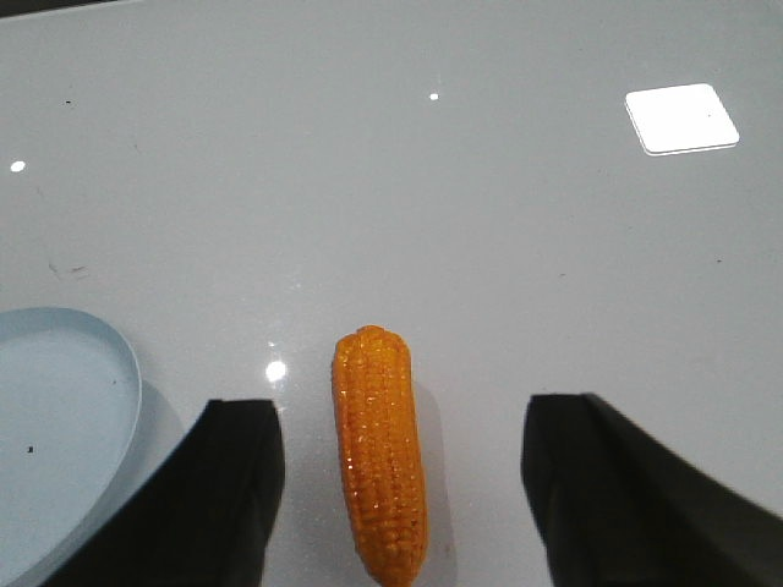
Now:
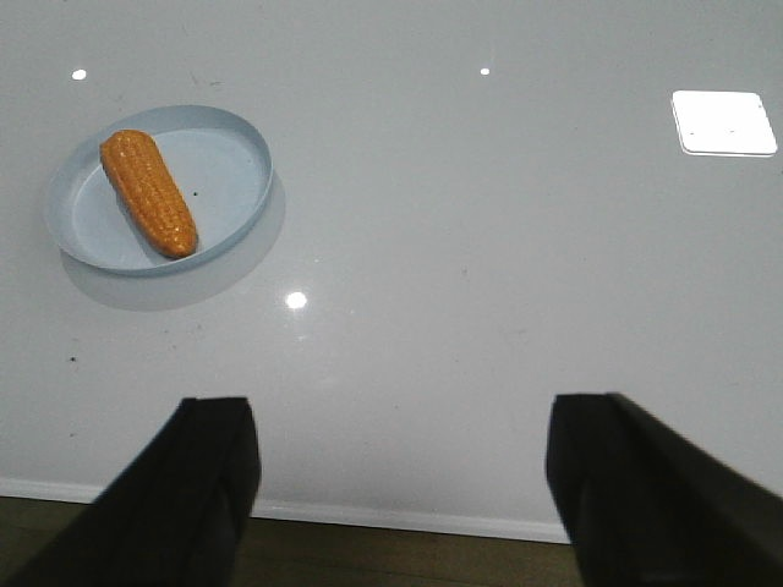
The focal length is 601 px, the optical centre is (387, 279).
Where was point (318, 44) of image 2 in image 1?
[214, 191]
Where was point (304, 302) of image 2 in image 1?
out of view
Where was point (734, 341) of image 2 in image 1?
out of view
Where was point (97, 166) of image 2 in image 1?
out of view
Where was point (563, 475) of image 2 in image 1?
on the gripper
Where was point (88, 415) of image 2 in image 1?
out of view
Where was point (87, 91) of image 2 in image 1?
out of view
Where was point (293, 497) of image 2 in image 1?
out of view
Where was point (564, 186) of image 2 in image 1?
[563, 369]
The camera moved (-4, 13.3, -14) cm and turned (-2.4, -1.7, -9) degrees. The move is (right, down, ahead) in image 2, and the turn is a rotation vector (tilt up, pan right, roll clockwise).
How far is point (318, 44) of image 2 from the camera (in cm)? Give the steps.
In image 1: (214, 191)
Lens distortion: small
Without the rotation = (214, 191) rotated by (2.4, 1.7, 9) degrees = (250, 141)
Disparity in y = 141 - 44 = 97 px
Pixels from centre = 141 - 279 = -138 px
Depth = (focal length * move down - pixels from centre * move ahead) / disparity = (601 * 13.3 - (-138) * (-14)) / 97 = (7993.3 - 1932) / 97 = 6061.3 / 97 = 62.5 cm
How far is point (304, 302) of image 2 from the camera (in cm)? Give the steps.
In image 1: out of view, so can't triangulate
Depth by eye ~ 44.6 cm
